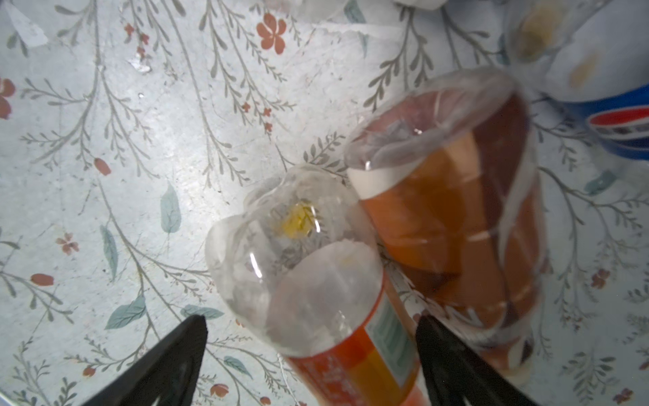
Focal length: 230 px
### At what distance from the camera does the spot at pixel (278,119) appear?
0.112m

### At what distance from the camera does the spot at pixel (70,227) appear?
0.116m

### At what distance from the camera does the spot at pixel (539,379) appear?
0.176m

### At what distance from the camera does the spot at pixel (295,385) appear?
0.156m

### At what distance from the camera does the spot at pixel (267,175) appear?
0.118m

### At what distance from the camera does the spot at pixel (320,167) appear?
0.119m

